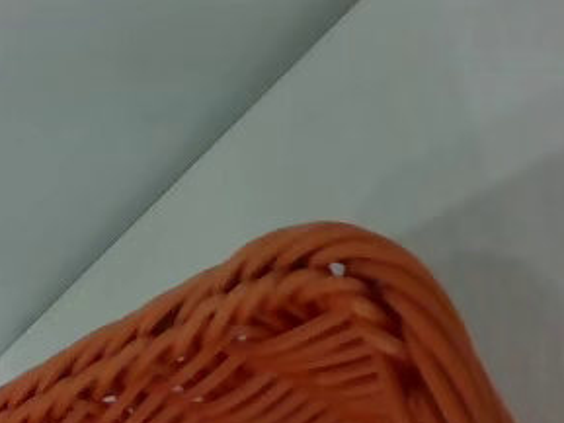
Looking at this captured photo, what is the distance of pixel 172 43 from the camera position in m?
0.408

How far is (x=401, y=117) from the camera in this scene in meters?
0.365

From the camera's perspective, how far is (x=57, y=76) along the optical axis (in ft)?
1.343

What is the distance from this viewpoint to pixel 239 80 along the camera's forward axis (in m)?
0.433

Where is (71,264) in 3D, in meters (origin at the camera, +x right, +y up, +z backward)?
(-0.094, -0.024, -0.524)

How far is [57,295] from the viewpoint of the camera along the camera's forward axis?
54.6cm

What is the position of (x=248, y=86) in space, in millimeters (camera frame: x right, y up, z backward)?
(-12, 46, -438)

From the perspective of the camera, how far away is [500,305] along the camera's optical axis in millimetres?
316

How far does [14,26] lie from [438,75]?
0.137 metres

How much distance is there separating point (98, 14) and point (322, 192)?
0.308ft

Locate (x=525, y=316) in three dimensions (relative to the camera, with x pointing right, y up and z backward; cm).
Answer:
(6.3, -2.7, -30.8)

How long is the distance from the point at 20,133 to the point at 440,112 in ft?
0.539

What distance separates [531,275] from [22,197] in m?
0.234

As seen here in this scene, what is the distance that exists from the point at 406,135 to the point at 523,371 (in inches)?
3.49

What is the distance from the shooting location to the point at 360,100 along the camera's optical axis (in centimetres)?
38.3

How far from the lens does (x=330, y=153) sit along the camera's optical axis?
0.390 m

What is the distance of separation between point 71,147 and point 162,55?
2.39 inches

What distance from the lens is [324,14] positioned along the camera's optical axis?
0.410 m
